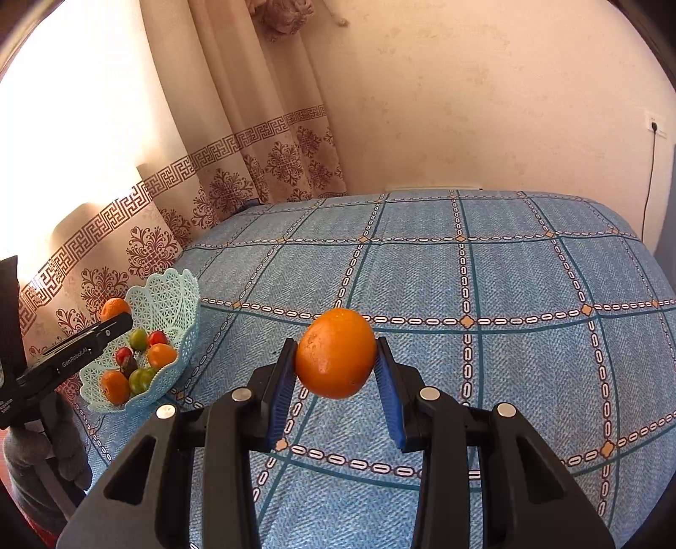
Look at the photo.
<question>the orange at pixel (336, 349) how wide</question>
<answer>3.3 cm or so.</answer>
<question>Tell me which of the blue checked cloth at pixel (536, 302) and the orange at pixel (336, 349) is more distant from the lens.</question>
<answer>The blue checked cloth is the more distant one.</answer>
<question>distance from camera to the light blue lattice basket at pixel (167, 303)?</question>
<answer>31.3 cm, roughly.</answer>
